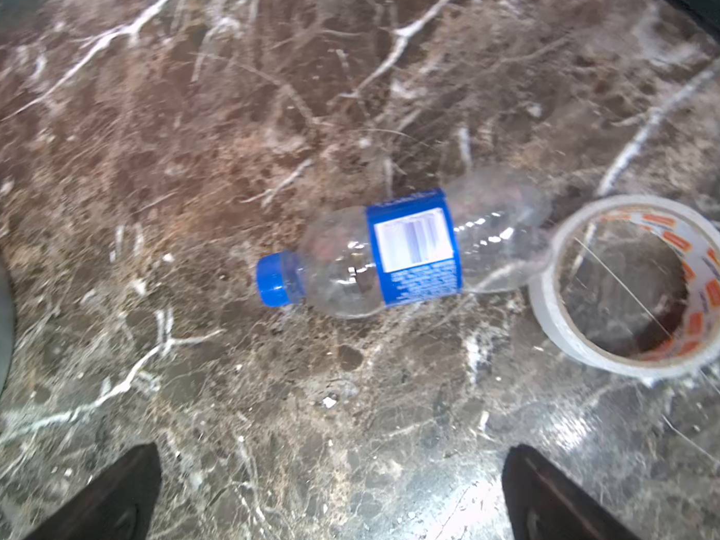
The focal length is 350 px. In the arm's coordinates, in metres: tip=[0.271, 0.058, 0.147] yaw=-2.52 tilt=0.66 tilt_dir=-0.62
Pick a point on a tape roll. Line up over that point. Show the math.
Tape roll: at (611, 364)
Where the gripper would land: (377, 379)
Offset right in the image: about 0.123 m
Offset up in the image: about 0.014 m
Image right, in the arm's axes = (cos(yaw), sin(yaw)) = (cos(-2.52), sin(-2.52)) = (-0.813, -0.582)
Image up, in the arm's axes = (-sin(yaw), cos(yaw)) = (0.582, -0.813)
Move = offset right * image right + offset up * image up = 0.123 * (-0.813, -0.582) + 0.014 * (0.582, -0.813) = (-0.092, -0.083) m
Target = tip + move = (0.271, 0.058) + (-0.092, -0.083) = (0.179, -0.025) m
Length of the move = sqrt((-0.092)^2 + (-0.083)^2) = 0.124 m
Lined up before the move (within 0.02 m)? 0.124 >= 0.02, so no
